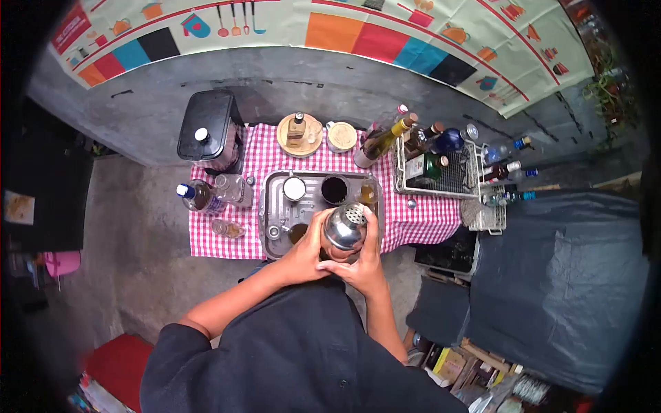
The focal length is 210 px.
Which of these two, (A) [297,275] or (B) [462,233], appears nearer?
(A) [297,275]

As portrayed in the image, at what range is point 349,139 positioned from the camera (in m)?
0.704

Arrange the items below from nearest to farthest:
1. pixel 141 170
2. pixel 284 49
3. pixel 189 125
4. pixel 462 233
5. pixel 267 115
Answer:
1. pixel 284 49
2. pixel 189 125
3. pixel 267 115
4. pixel 462 233
5. pixel 141 170

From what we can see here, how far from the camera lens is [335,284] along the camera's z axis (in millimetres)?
426

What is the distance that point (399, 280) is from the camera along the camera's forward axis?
1.519 m

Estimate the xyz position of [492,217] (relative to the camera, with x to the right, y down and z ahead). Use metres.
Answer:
(0.832, 0.052, 0.867)

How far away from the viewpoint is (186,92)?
1.545ft

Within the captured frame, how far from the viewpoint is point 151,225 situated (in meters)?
1.170

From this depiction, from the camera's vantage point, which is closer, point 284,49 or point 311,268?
point 311,268

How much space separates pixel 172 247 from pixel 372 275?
1504 millimetres

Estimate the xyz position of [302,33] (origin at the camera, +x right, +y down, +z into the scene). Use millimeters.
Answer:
(-63, -373, 340)

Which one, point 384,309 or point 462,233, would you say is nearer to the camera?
point 384,309

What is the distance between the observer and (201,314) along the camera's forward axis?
0.302m

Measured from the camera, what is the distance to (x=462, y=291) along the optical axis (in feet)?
3.584

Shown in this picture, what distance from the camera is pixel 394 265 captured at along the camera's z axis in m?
1.512

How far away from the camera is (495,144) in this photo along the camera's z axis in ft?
2.431

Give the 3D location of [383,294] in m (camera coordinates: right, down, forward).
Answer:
(0.091, 0.152, 0.343)

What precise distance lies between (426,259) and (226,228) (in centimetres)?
130.5

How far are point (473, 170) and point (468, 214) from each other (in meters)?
0.208

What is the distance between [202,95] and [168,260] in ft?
4.339

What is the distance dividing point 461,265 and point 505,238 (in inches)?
12.92

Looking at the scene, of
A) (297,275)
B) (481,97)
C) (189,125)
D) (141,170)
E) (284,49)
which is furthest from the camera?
(141,170)

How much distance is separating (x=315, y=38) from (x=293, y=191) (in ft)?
1.349
